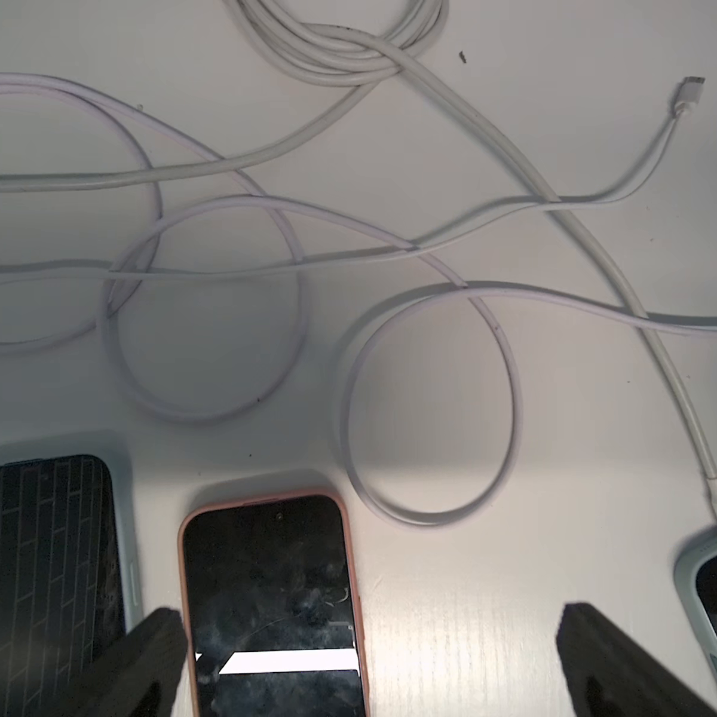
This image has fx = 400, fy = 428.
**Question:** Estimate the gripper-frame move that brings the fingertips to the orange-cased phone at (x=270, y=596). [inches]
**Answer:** left by 1.8 in, down by 2.7 in and forward by 2.0 in

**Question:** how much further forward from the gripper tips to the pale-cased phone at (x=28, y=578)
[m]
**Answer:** about 0.050 m

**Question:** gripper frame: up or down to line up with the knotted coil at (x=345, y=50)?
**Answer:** up

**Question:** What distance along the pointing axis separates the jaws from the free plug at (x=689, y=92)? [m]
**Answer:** about 0.199 m

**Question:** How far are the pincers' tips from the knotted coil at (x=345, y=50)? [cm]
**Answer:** about 23.0 cm

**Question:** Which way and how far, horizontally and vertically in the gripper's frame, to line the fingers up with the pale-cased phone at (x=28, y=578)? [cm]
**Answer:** left by 14.3 cm and down by 5.7 cm

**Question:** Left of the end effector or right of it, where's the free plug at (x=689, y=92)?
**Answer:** right

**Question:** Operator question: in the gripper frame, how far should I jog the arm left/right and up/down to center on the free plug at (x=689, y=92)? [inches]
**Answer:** right by 6.8 in and up by 4.6 in

